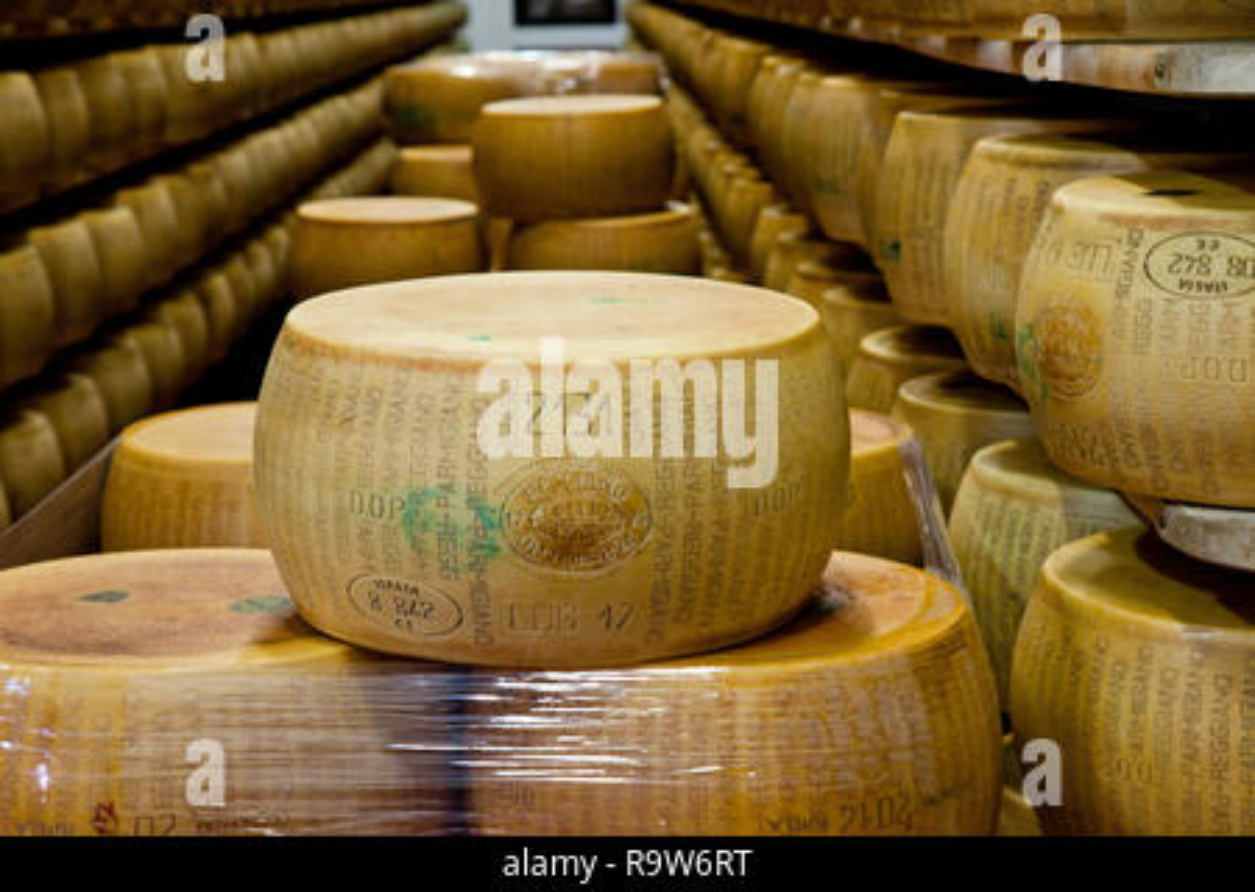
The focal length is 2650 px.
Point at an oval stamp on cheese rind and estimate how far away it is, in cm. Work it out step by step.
Position in the image: (575, 517)
Endpoints: (503, 514), (651, 519)
Apparent size = sqrt((651 - 503)**2 + (519 - 514)**2) = 148 px
Actual size ~ 10.2 cm
Depth = focal length * actual size / apparent size = 2650 * 10.2 / 148 = 182.6 cm
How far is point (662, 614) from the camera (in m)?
1.87
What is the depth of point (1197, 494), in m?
2.02
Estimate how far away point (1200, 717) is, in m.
1.98
